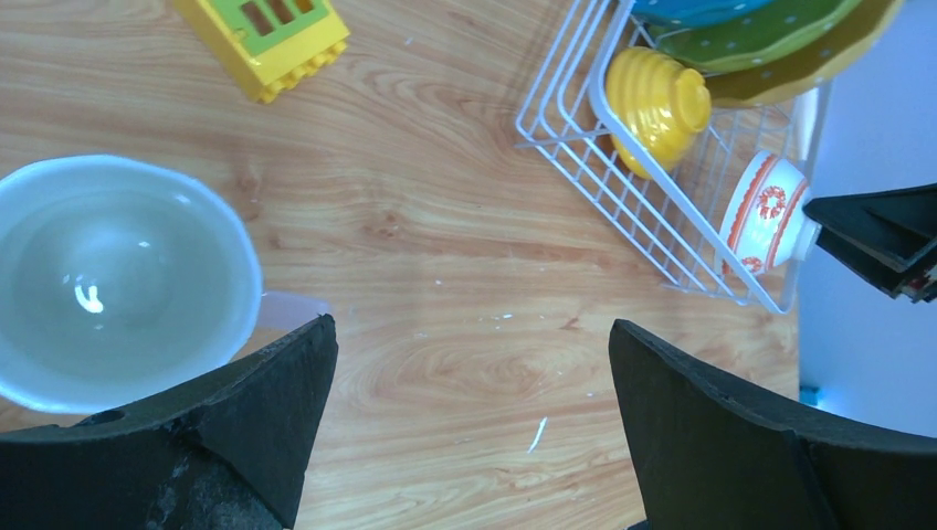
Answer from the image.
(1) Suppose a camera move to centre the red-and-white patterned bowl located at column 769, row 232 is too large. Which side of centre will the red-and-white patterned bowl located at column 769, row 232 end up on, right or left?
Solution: left
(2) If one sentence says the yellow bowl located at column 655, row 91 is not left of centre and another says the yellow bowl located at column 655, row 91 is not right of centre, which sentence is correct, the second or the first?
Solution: the first
